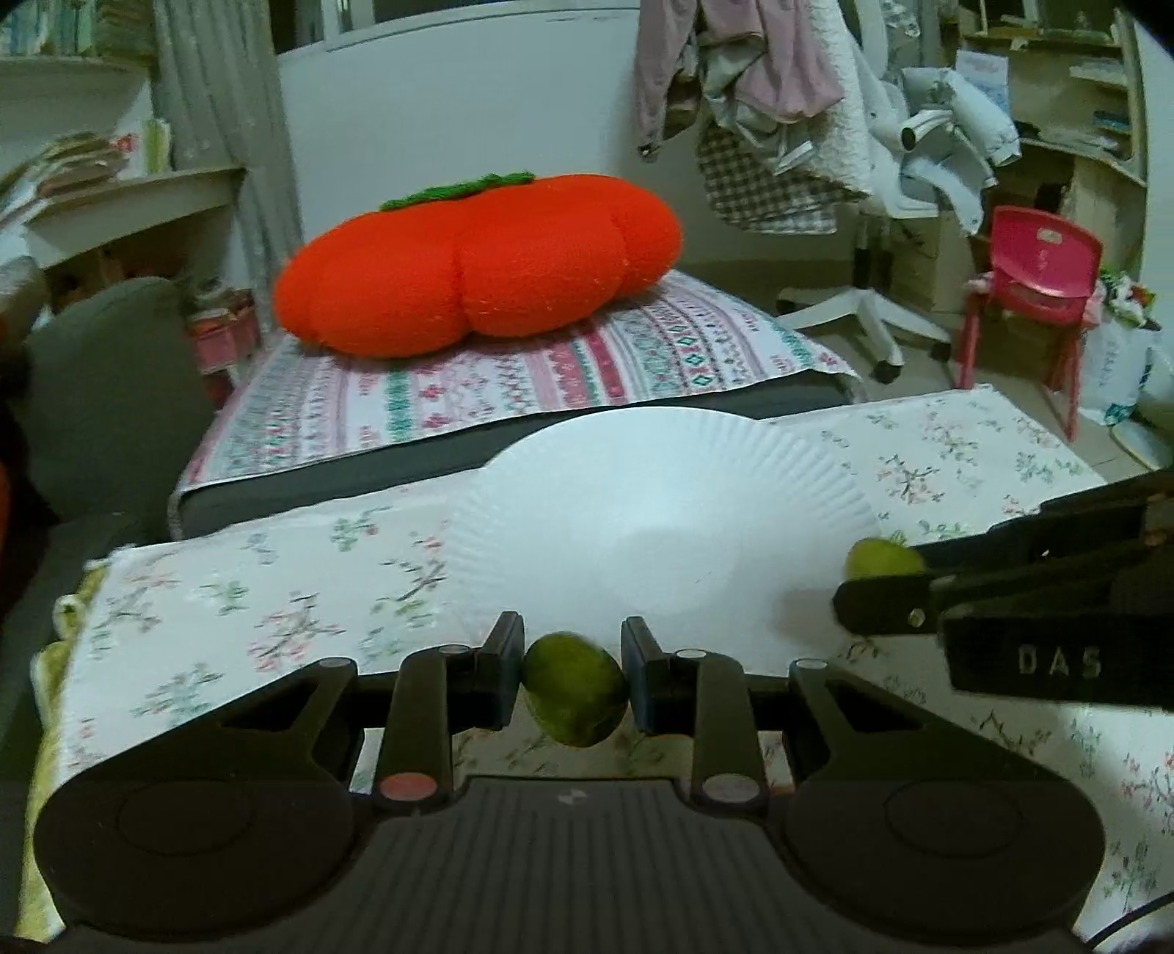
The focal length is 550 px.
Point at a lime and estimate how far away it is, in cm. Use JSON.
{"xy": [577, 690], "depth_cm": 12.6}
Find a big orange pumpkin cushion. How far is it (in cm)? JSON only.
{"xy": [511, 260], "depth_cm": 34.0}
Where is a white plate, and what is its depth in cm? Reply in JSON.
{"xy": [706, 525], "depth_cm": 30.2}
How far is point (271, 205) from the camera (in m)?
1.31
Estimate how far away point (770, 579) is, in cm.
25.7
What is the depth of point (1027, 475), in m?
0.32
